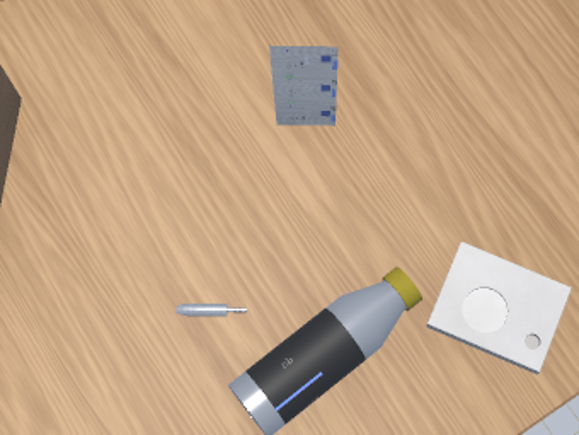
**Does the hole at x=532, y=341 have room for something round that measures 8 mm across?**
yep

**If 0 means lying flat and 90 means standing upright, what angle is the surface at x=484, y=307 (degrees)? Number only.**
0

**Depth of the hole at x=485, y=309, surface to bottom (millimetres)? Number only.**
3

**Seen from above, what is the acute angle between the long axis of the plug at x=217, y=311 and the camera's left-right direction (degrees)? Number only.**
1

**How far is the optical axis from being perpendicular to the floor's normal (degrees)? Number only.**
75

